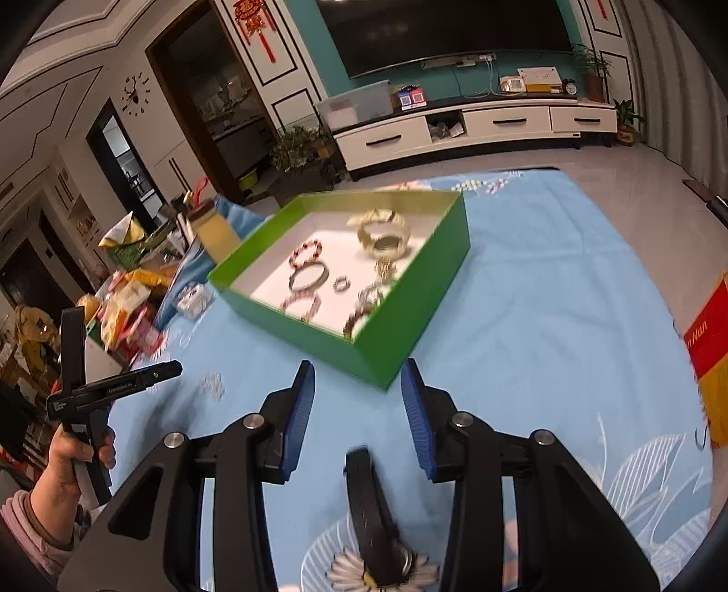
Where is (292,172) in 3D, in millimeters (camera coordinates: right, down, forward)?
(-473, -870, 1803)

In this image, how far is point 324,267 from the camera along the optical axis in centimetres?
38.1

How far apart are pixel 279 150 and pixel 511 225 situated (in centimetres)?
191.7

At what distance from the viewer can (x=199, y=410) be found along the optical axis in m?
0.27

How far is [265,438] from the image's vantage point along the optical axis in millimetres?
72

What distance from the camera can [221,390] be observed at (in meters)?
0.28

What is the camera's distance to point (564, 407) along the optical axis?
0.500 ft

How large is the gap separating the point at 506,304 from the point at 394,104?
1766mm

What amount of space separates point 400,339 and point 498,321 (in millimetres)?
94

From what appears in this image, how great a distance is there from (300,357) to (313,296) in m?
0.09

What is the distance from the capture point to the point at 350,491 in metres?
0.15

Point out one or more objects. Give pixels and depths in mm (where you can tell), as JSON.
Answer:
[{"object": "dark red bead bracelet", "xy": [306, 253]}, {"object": "silver bangle", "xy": [308, 278]}, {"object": "small ring", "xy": [341, 283]}, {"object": "green box", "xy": [410, 310], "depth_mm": 222}, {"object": "brown bead bracelet", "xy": [357, 317]}, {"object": "black watch strap", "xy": [371, 506], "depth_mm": 134}]

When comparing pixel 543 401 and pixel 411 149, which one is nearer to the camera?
pixel 543 401

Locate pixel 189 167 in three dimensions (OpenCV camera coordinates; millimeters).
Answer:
(-1685, -1277, 2189)

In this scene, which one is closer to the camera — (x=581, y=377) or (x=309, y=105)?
(x=581, y=377)

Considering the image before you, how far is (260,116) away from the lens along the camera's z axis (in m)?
3.09

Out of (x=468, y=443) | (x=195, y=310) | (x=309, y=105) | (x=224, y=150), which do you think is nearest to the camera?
(x=468, y=443)

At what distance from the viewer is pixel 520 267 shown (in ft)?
0.86
